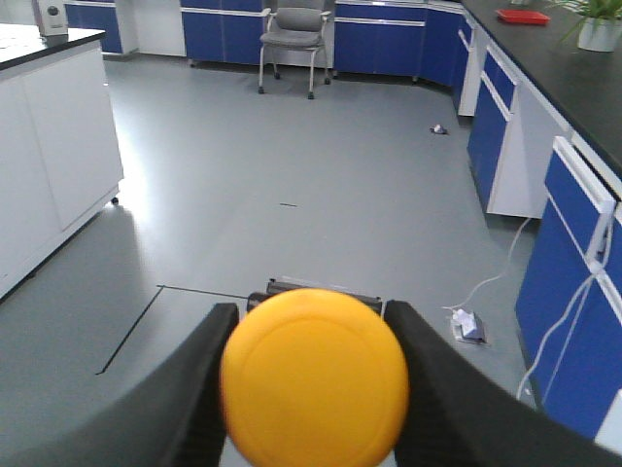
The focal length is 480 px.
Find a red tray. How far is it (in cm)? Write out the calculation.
Location: (523, 17)
Opposite edges: (500, 17), (548, 17)
Apparent size = 548 - 500 = 48 px
Real size: about 26.7 cm
Distance from the camera = focal length * real size / apparent size = 480 * 26.7 / 48 = 267.0 cm
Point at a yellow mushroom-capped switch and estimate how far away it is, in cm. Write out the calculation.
Location: (314, 374)
Opposite edges: (221, 377), (407, 377)
Apparent size = 407 - 221 = 186 px
Real size: about 3.7 cm
Distance from the camera = focal length * real size / apparent size = 480 * 3.7 / 186 = 9.5 cm
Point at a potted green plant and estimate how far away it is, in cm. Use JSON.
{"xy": [599, 23], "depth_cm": 198.8}
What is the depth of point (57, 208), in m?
1.903
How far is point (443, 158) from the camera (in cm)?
297.7
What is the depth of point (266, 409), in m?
0.090
